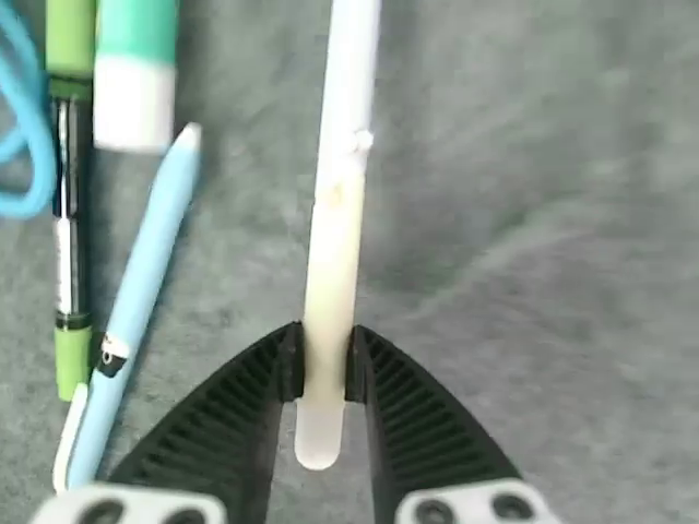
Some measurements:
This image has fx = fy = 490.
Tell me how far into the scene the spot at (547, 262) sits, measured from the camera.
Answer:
Maybe 16.7 cm.
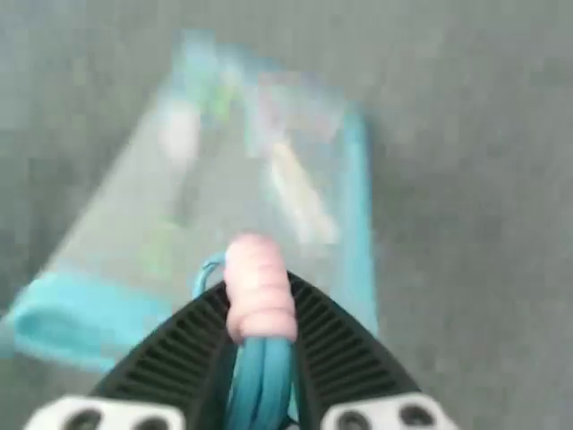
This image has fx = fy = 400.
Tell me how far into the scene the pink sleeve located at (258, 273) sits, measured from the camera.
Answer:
Maybe 11.7 cm.
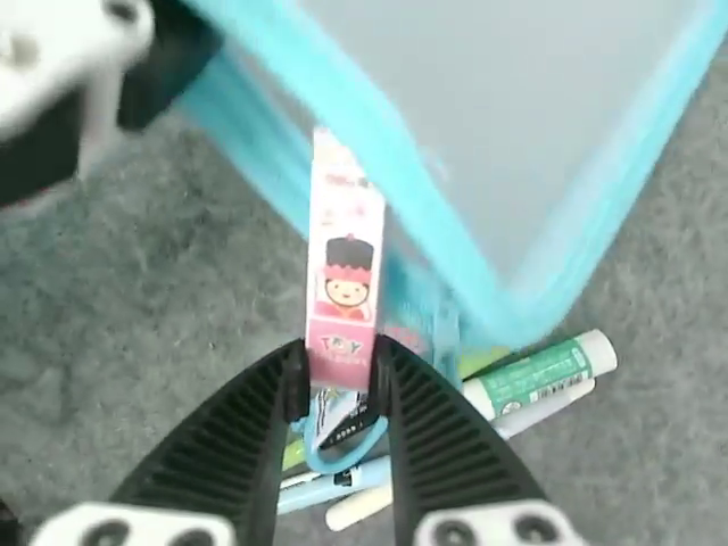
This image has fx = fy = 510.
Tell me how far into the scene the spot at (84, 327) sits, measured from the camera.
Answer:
Maybe 22.4 cm.
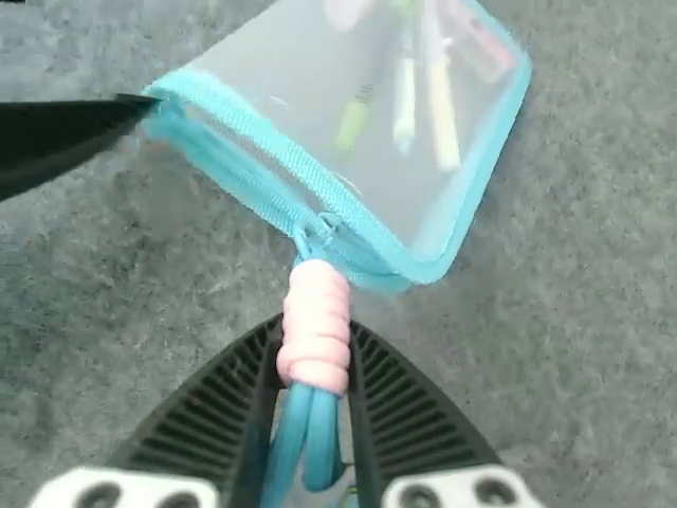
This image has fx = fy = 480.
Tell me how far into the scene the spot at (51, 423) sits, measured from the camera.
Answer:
Maybe 25.2 cm.
